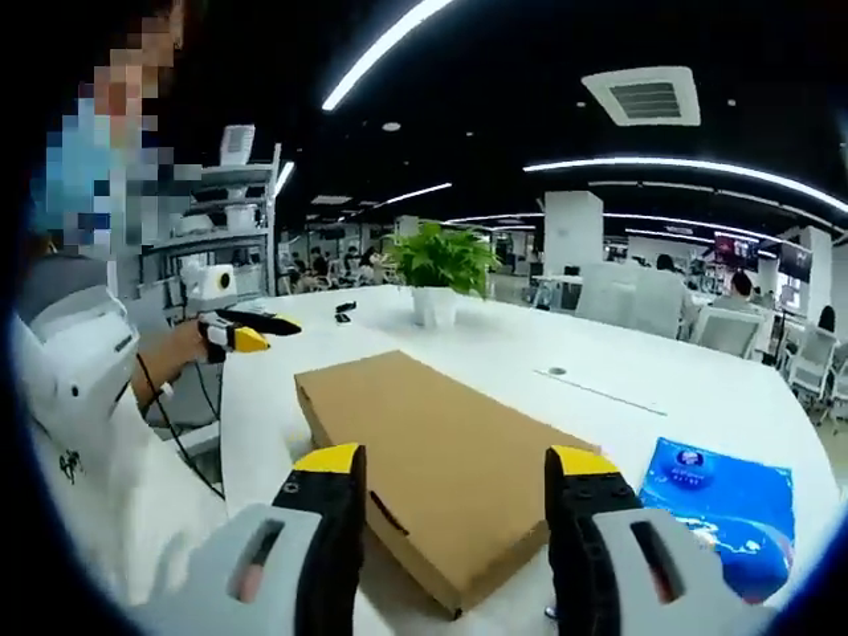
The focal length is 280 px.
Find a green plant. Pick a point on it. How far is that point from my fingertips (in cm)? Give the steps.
Where the fingertips would meet: pixel (469, 436), depth ≈ 12.8 cm
Green plant: pixel (437, 257), depth ≈ 79.8 cm
Ahead = object depth - fingertip depth = 79.8 - 12.8 = 67.0 cm
Right of the fingertips ≈ -3.5 cm
Down from the fingertips ≈ -24.6 cm
Distance = sqrt(ahead^2 + right^2 + down^2) = sqrt(67.0^2 + (-3.5)^2 + (-24.6)^2) = 71.5 cm
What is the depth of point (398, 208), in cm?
527.7
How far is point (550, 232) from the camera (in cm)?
458.5
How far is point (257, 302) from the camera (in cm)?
131.8
